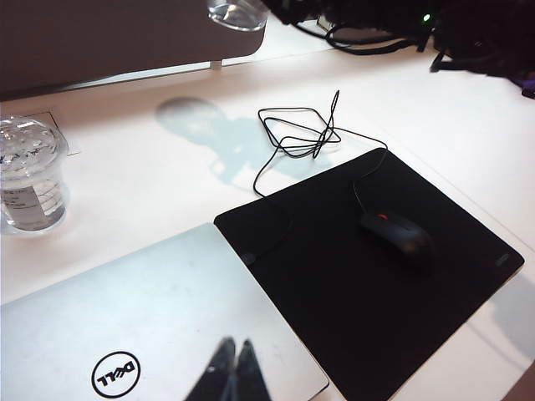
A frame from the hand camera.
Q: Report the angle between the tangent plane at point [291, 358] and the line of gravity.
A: 89 deg
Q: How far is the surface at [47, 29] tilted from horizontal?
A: 87 deg
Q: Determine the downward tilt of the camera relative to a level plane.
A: 46 deg
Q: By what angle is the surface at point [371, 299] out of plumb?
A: 90 deg
